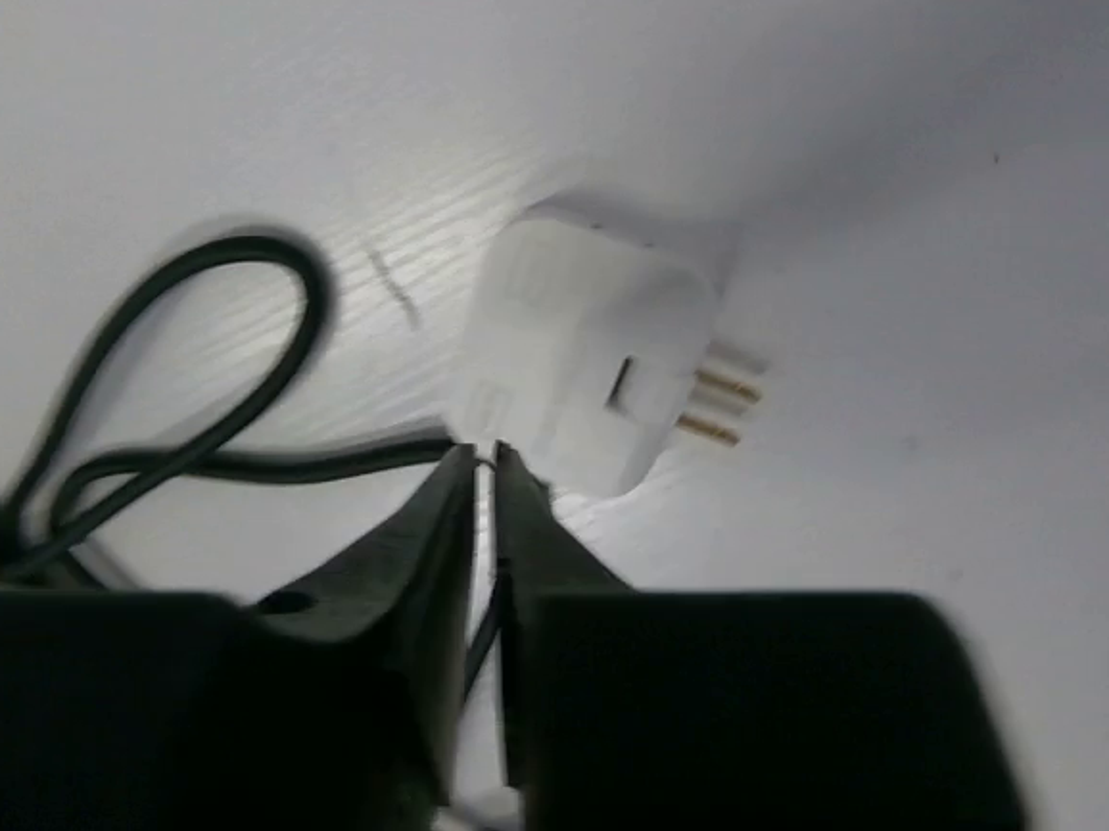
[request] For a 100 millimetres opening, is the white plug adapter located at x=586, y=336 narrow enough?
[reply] yes
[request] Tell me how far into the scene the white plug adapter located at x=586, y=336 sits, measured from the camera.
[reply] 17.9 centimetres
